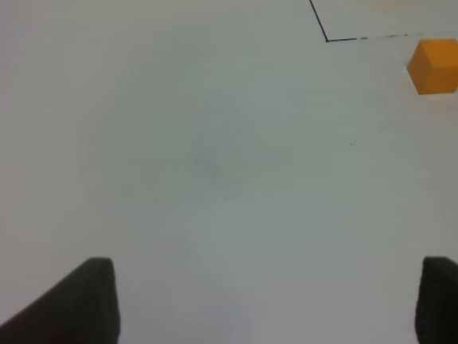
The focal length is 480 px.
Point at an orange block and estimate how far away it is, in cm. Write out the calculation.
Position in the image: (438, 68)
Edge pixels: (437, 39), (440, 93)
Span in the image = sqrt((440 - 437)**2 + (93 - 39)**2) = 54 px
True span ~ 5.4 cm
Depth = focal length * true span / span in the image = 480 * 5.4 / 54 = 48.0 cm
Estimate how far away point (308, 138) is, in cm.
45.1
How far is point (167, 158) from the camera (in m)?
0.429
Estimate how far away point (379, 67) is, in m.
0.514
